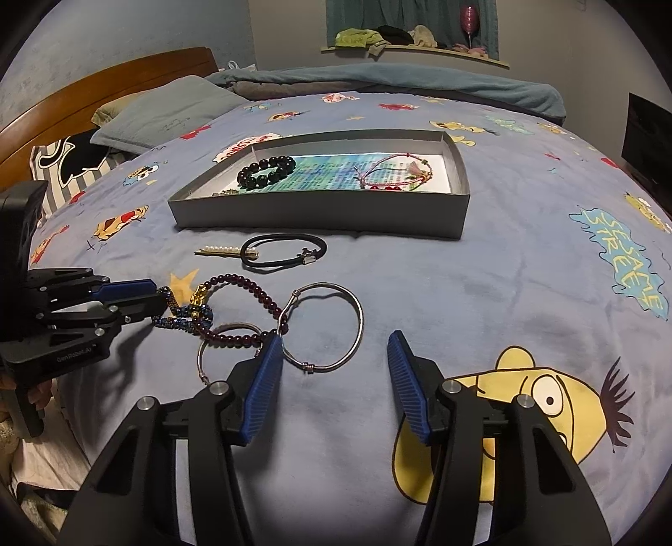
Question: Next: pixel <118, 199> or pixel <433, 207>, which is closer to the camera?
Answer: Pixel <433, 207>.

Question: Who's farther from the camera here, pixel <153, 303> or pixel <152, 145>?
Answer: That's pixel <152, 145>.

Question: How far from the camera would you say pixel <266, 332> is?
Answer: The camera is 5.5 in from pixel <266, 332>.

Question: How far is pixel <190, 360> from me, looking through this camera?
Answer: Approximately 5.5 in.

